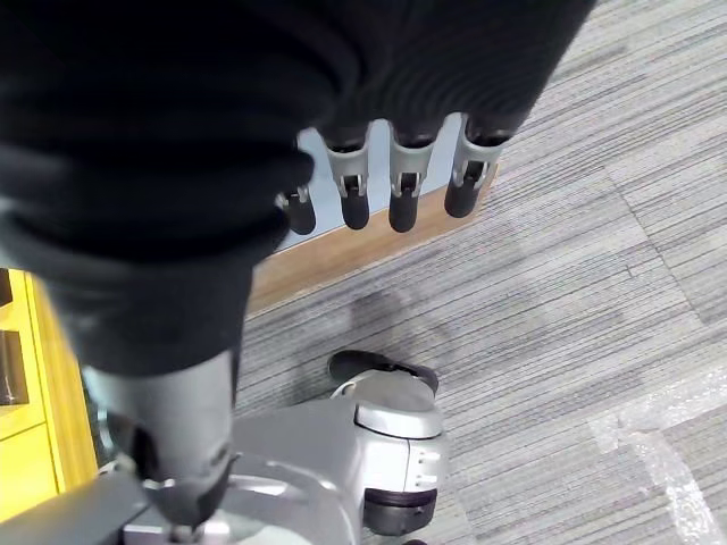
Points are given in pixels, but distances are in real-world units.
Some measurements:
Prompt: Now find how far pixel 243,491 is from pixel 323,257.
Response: 41.9 cm.

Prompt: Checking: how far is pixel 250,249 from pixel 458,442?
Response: 61.4 cm.

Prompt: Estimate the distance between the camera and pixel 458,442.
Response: 58.4 cm.

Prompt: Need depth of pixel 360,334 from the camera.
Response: 64.3 cm.

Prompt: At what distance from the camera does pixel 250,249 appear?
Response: 6.3 cm.

